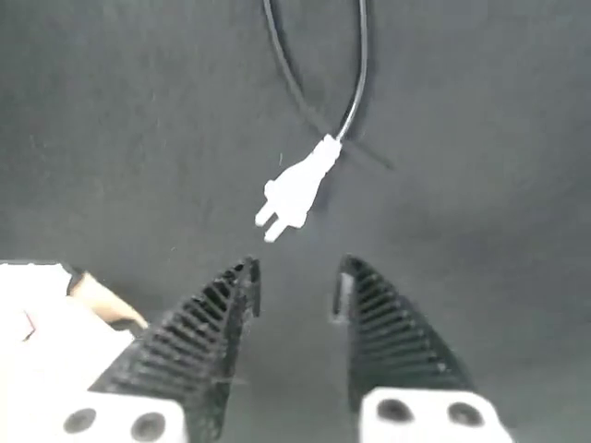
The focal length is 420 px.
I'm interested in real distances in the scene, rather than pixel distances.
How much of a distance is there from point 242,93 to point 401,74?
68mm

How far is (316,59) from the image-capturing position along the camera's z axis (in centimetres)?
17.4

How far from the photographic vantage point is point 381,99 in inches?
7.13

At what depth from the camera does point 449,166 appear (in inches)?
7.66

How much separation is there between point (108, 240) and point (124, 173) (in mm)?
40

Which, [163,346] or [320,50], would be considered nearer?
[163,346]

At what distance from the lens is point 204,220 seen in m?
0.210

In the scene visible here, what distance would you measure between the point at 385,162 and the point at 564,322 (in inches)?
5.66

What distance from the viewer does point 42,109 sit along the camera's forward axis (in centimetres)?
18.6

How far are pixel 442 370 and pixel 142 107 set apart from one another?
162mm

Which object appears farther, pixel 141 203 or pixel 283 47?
pixel 141 203

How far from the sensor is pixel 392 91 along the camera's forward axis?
0.589ft

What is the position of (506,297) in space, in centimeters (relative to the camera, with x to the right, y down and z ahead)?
(11.0, 4.1, 22.9)

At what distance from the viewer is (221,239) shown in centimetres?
21.6

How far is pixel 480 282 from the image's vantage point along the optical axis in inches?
8.83

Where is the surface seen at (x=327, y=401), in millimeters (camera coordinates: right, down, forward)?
(15, 118, 273)

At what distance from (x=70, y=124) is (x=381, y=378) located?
0.580 ft

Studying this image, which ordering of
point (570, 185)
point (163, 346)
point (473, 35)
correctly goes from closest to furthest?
point (163, 346) → point (473, 35) → point (570, 185)

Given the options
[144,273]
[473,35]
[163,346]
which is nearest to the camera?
[163,346]

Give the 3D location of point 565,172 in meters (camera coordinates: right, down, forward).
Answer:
(0.122, -0.023, 0.195)

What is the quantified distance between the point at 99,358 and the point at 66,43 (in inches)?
7.01

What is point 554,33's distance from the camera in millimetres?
168

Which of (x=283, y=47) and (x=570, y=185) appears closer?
(x=283, y=47)
